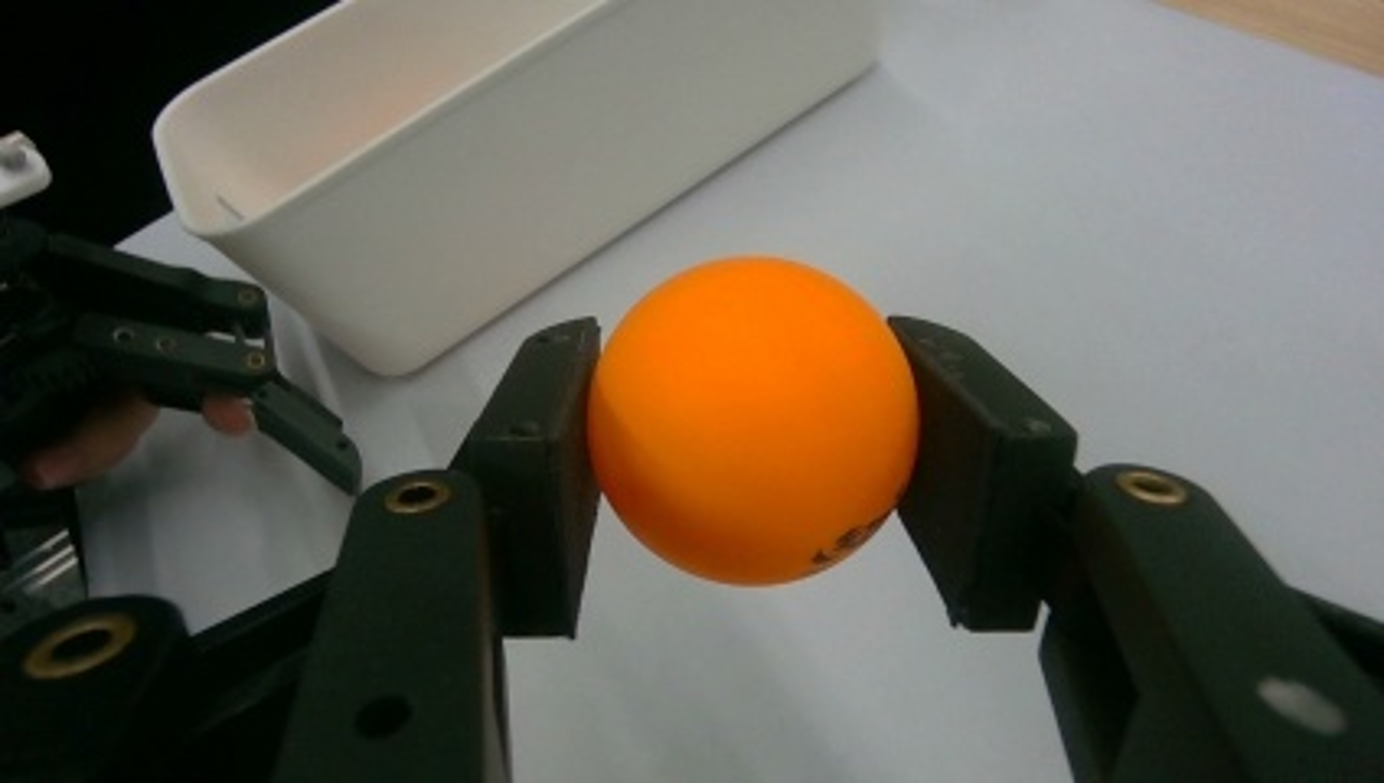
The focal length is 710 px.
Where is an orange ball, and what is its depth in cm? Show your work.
Location: (752, 415)
Edge pixels: (589, 420), (918, 420)
Apparent size = 918 − 589 = 329 px
True size ≈ 4.1 cm
Distance from the camera = focal length × true size / apparent size = 710 × 4.1 / 329 = 8.8 cm
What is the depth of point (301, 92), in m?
0.278
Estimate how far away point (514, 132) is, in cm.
23.7
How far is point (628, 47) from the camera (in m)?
0.241
